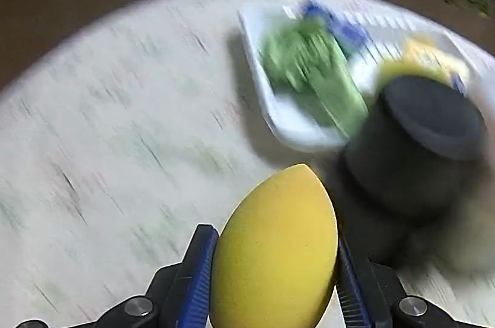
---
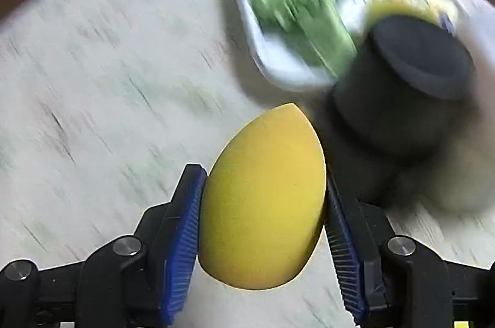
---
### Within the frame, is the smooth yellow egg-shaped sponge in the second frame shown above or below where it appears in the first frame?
Above.

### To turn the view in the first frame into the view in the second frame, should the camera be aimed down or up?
Down.

